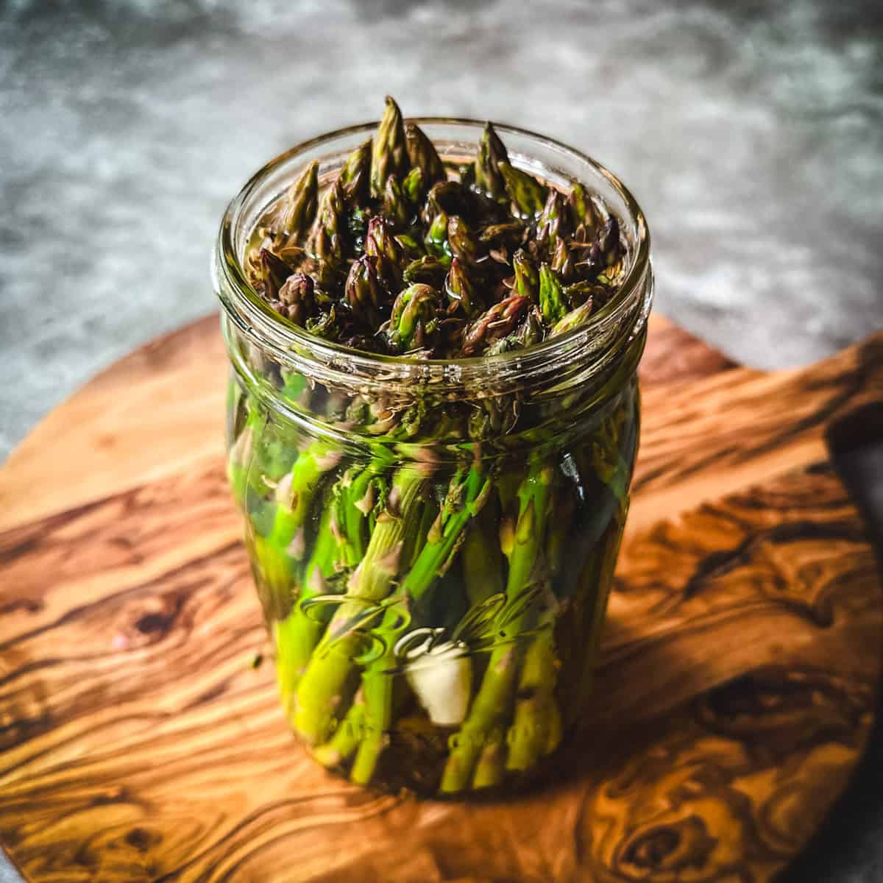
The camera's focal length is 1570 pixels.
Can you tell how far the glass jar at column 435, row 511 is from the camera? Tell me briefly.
Somewhere near 38.6 cm.
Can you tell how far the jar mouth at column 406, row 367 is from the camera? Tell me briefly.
Somewhere near 36.1 cm.
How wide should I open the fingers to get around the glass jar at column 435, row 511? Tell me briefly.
That'd be about 9.8 cm.
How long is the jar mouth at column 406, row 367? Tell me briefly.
It comes to about 10.5 cm.
